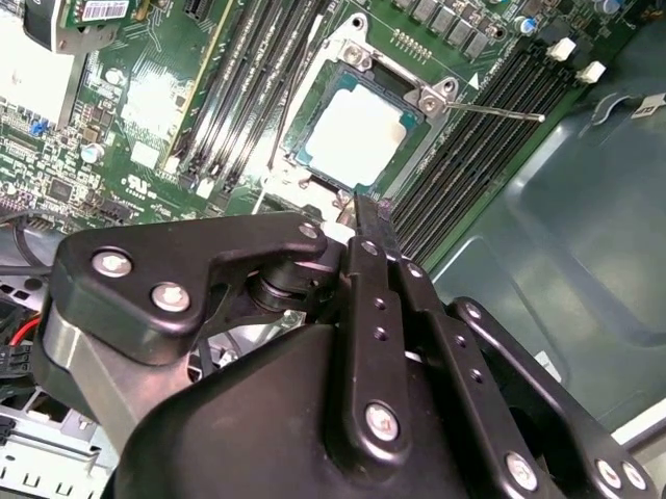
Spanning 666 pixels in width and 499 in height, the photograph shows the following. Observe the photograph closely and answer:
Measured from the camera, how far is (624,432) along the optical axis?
4.73 inches

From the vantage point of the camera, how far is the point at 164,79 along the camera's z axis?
20.7 centimetres

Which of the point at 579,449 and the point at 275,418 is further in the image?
the point at 579,449

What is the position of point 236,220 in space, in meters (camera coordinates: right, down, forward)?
(-0.023, -0.006, 0.102)

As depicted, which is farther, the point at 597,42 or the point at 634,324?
the point at 597,42

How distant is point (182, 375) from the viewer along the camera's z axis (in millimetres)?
70

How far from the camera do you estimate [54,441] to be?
23.0cm

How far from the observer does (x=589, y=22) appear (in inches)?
7.72

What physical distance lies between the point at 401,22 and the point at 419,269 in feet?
0.431

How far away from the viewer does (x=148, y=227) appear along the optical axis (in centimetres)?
8.3

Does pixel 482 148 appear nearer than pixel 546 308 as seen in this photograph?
No

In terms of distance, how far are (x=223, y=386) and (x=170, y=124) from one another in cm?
19.1

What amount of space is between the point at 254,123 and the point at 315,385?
0.573 ft

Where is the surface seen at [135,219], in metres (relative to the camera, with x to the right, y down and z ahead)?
(-0.119, -0.017, 0.248)

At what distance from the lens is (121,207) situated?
24.4 cm

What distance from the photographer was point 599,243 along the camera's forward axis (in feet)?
0.554

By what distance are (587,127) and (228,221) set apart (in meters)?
0.197
